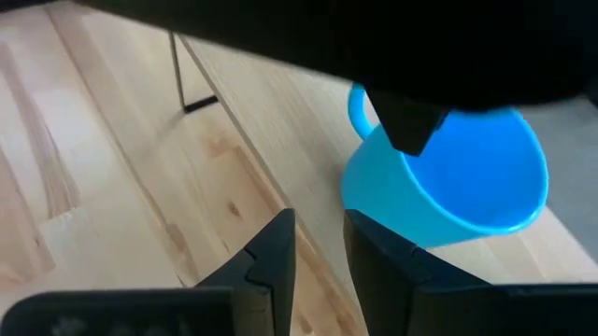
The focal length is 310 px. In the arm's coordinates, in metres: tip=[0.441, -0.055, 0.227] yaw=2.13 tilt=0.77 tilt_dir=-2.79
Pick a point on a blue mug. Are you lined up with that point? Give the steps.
Blue mug: pixel (463, 192)
Where the gripper would land, going straight down: (262, 267)
Error right in the picture ≈ 0.108 m
Error up in the picture ≈ 0.034 m
Picture right, in the arm's axes = (cos(yaw), sin(yaw)) = (cos(2.13), sin(2.13)) = (-0.531, 0.848)
Picture up, in the arm's axes = (-sin(yaw), cos(yaw)) = (-0.848, -0.531)
Move = error right × picture right + error up × picture up = 0.108 × (-0.531, 0.848) + 0.034 × (-0.848, -0.531) = (-0.086, 0.074) m
Goal = tip + move = (0.441, -0.055) + (-0.086, 0.074) = (0.355, 0.019) m
Length of the move = √((-0.086)² + 0.074²) = 0.113 m
Lined up (within 0.02 m)? 0.113 ≥ 0.02, so no
